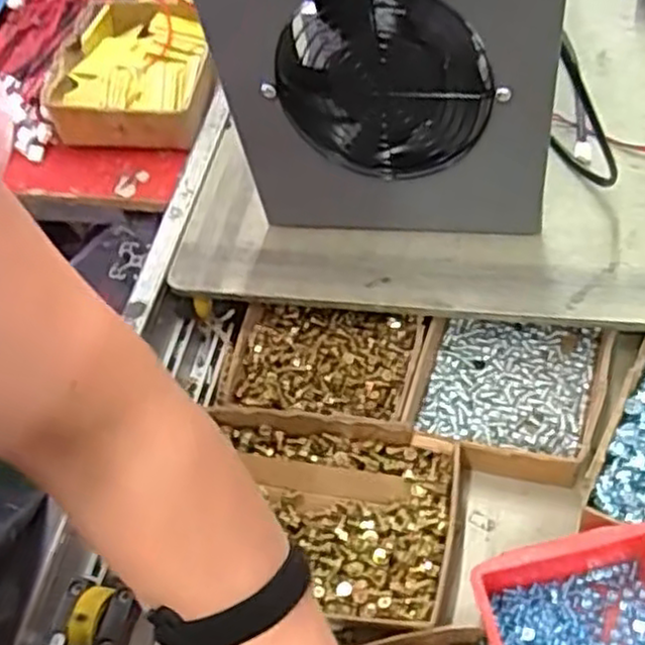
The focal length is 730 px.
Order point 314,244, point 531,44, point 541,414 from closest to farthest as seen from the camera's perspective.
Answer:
point 531,44
point 541,414
point 314,244

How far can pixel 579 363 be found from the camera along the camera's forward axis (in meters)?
0.60

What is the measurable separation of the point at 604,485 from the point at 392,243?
0.882 ft

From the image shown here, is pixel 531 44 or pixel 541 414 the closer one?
pixel 531 44

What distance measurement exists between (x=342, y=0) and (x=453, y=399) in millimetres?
301

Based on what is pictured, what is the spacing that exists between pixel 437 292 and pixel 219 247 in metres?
0.20

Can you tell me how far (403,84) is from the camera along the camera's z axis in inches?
20.71

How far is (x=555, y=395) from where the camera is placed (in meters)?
0.59

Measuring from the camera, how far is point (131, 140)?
2.447 feet

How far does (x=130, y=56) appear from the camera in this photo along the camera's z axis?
0.81 meters

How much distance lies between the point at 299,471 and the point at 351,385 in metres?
0.09

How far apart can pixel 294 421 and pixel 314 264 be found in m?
0.14

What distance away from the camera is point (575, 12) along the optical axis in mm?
786

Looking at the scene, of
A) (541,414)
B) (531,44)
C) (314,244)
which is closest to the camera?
(531,44)

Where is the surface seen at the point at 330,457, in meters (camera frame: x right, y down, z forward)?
(0.009, 0.111, 0.582)

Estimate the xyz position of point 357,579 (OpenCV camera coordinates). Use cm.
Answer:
(2.7, 18.9, 51.2)

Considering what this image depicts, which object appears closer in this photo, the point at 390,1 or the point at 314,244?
the point at 390,1

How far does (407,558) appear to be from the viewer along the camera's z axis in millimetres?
512

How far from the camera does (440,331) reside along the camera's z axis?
64.1cm

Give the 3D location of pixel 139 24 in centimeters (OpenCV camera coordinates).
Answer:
(-17.7, -29.3, 82.9)

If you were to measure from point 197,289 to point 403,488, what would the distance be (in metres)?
0.24

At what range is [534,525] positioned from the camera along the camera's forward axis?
542mm
